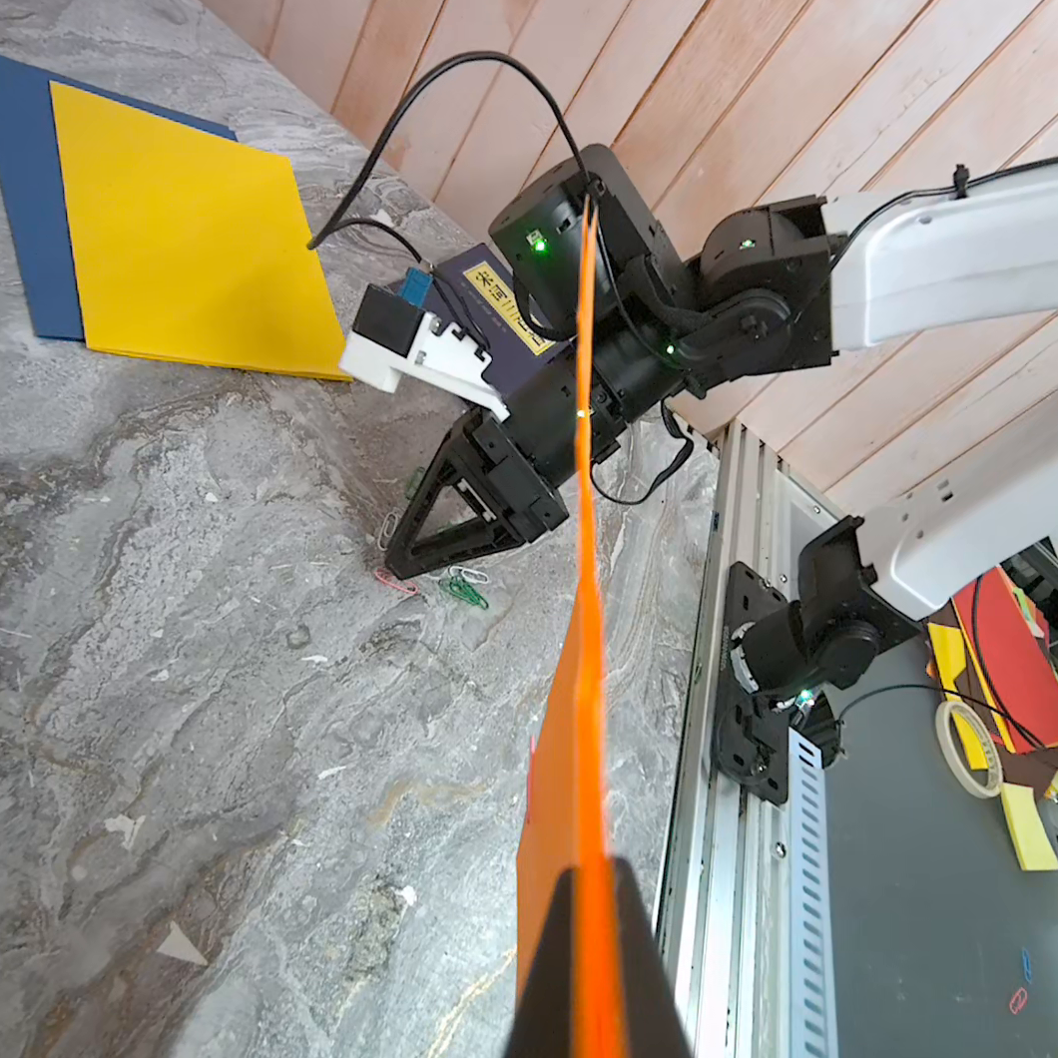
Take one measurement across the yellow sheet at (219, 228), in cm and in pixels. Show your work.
Real size ≈ 15.2 cm
Edges: (73, 248), (304, 217)
Size in the image = √((304 - 73)² + (248 - 217)²) = 233 px
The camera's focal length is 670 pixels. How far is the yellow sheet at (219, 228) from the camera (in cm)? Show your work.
Distance = focal length · real size / size in the image = 670 · 15.2 / 233 = 43.7 cm
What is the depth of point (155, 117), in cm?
46.5
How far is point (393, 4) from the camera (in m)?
0.597
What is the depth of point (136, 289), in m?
0.387
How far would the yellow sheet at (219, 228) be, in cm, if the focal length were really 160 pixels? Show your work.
Distance = focal length · real size / size in the image = 160 · 15.2 / 233 = 10.4 cm
